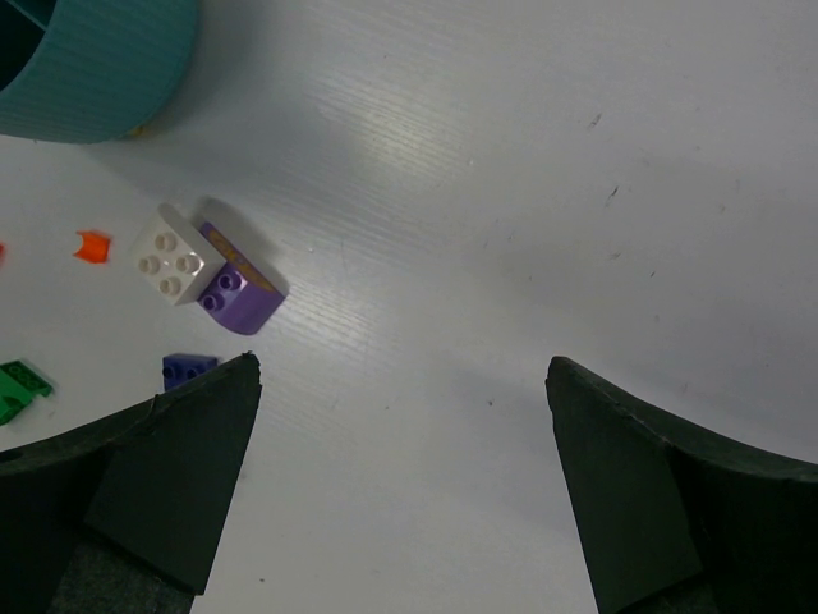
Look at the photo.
[request] After mirroring the image left-to-right, on which side of the gripper, left or right, would the purple-and-lime lego located at (239, 297) sit?
[reply] Right
[request] Hit the teal bowl located at (90, 67) from its right side, as seen in the image: would it move toward the picture's middle?
[reply] No
